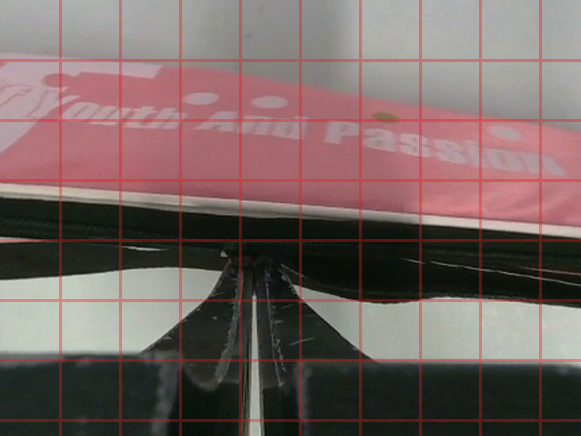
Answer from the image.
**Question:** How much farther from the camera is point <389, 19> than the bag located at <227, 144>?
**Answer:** The gap is 8.4cm.

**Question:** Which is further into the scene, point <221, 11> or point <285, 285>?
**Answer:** My answer is point <221, 11>.

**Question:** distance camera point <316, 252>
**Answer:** Maybe 15.1cm.

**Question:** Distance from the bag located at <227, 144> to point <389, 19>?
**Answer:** Around 13.0cm.

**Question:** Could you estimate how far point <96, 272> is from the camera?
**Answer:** Roughly 28.9cm.

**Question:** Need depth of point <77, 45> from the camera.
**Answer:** That's 29.3cm.

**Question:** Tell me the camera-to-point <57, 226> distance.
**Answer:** The depth is 14.7cm.

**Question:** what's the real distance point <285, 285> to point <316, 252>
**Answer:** Roughly 3.3cm in a straight line.

